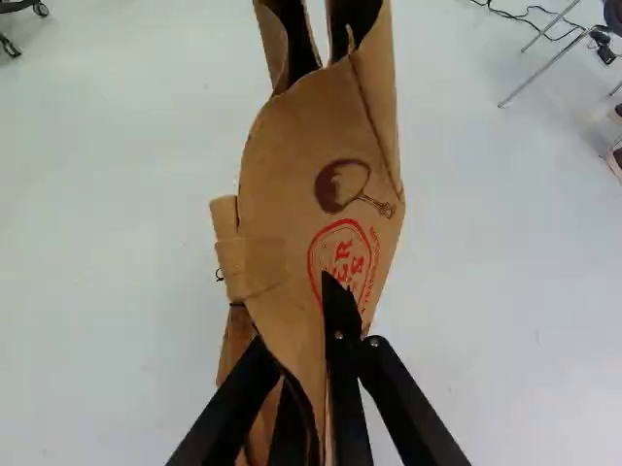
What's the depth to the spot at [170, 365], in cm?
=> 77.5 cm
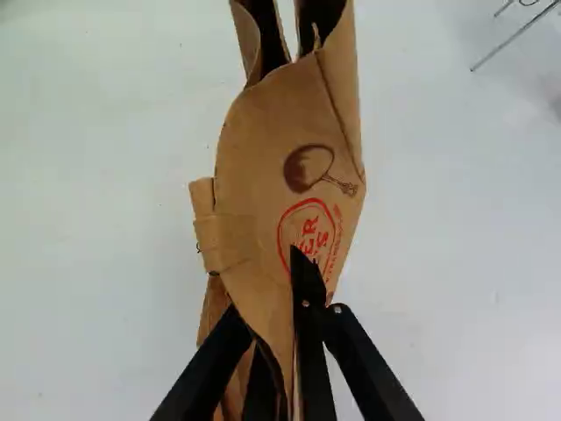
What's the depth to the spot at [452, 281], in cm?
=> 78.2 cm
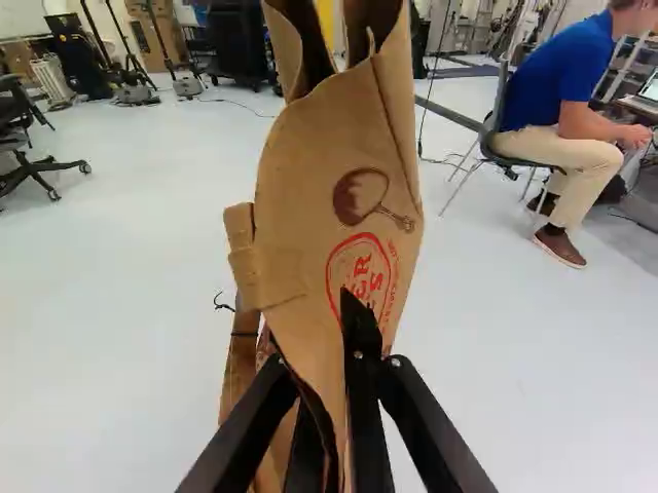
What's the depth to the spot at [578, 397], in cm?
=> 89.2 cm
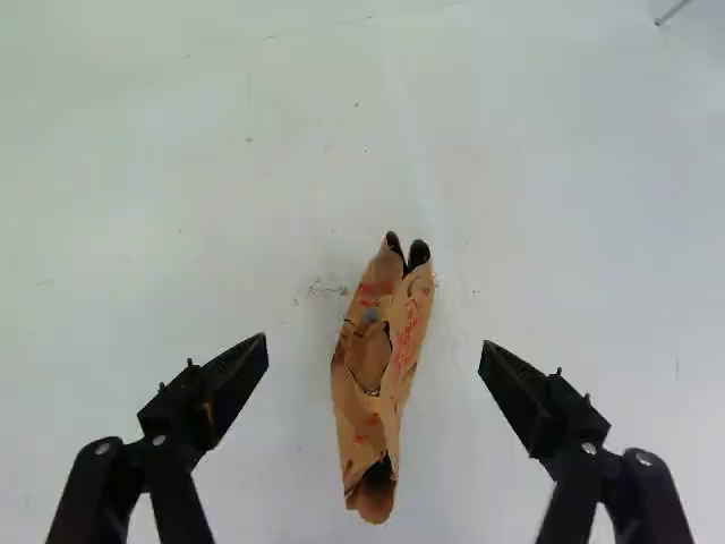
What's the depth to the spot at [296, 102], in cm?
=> 76.5 cm
